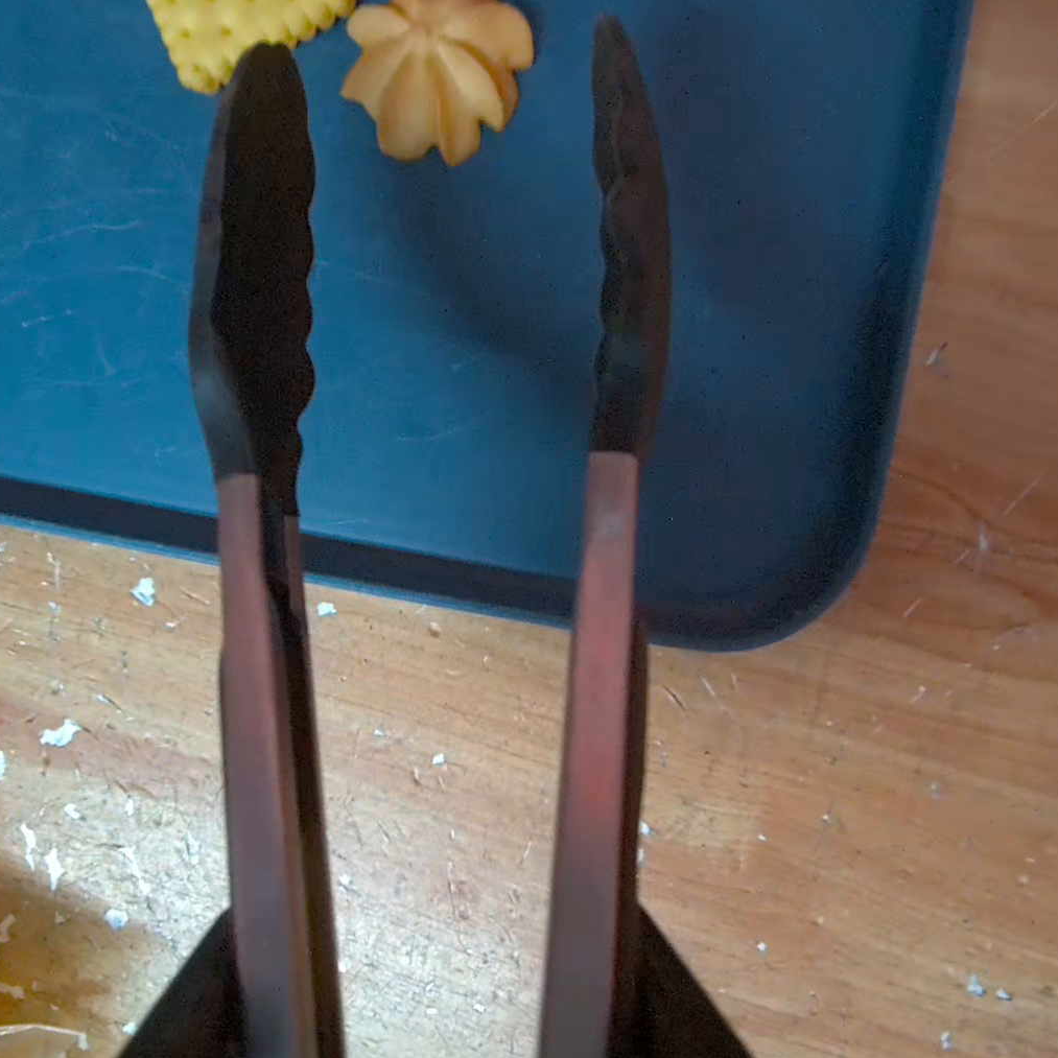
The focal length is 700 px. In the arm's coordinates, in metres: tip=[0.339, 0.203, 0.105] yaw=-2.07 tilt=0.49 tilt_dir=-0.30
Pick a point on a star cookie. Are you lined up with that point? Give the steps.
Star cookie: pixel (440, 62)
Going straight down, the gripper lands at: (473, 756)
Gap right in the picture: about -0.008 m
Gap up in the picture: about 0.157 m
Picture right, in the arm's axes = (cos(yaw), sin(yaw)) = (cos(-2.07), sin(-2.07)) = (-0.479, -0.878)
Picture up, in the arm's axes = (-sin(yaw), cos(yaw)) = (0.878, -0.479)
Move = gap right * picture right + gap up * picture up = -0.008 * (-0.479, -0.878) + 0.157 * (0.878, -0.479) = (0.142, -0.068) m
Target = tip + move = (0.339, 0.203) + (0.142, -0.068) = (0.481, 0.135) m
Length of the move = sqrt(0.142^2 + (-0.068)^2) = 0.157 m
Lined up (within 0.02 m)? 0.157 >= 0.02, so no
